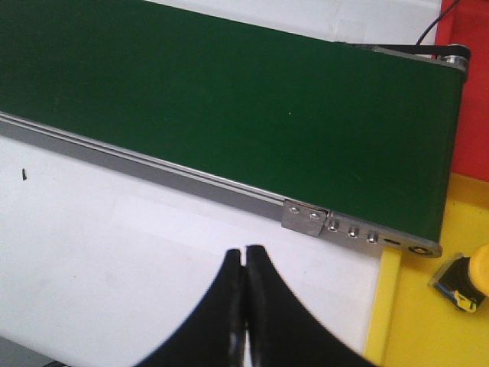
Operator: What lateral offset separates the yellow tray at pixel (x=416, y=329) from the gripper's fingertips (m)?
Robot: 0.135 to the right
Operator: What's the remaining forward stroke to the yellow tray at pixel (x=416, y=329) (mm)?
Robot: 143
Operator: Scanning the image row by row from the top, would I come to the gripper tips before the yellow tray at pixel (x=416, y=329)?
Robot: yes
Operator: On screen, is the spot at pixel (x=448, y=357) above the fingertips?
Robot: no
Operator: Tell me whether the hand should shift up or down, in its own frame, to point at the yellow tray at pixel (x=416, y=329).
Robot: down
